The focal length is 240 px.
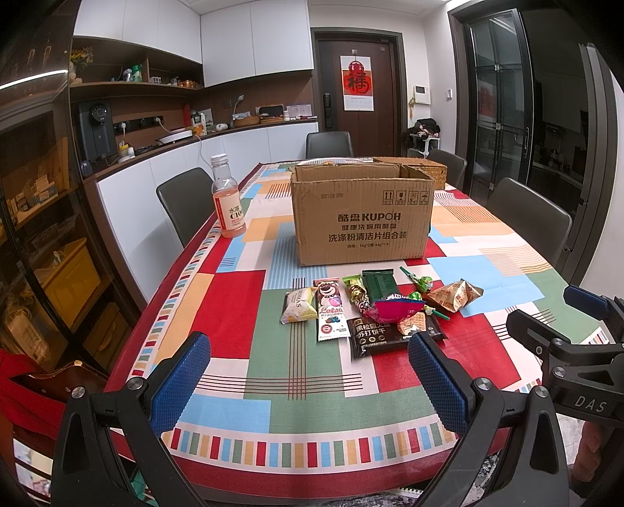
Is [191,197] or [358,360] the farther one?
[191,197]

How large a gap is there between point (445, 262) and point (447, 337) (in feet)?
0.641

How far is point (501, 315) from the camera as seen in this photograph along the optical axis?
0.907 ft

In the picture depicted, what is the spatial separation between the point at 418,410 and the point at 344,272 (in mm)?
250

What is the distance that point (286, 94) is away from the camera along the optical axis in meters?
1.930

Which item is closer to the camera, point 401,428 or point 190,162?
point 401,428

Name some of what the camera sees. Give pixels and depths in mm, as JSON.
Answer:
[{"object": "dark green bar", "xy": [380, 287], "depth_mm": 343}, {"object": "open cardboard box", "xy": [361, 218], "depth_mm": 364}, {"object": "drink bottle", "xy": [228, 198], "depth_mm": 494}, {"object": "black cracker pack", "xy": [389, 335], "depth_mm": 265}]

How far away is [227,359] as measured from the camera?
0.271 m

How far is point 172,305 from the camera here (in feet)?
1.154

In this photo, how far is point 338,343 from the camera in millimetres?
283

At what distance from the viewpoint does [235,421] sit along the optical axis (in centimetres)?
20.2

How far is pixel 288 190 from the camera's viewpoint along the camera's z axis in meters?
0.803

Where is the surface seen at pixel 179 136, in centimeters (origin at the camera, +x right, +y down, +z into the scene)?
(-84.8, -84.2, 123.2)

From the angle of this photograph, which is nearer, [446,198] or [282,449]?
[282,449]

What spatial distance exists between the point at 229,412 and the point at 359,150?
2.736 meters

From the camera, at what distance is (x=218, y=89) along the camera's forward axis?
179.8 cm

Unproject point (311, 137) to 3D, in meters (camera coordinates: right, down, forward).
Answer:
(0.018, -1.050, 1.767)

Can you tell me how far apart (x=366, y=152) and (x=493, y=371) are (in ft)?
8.801
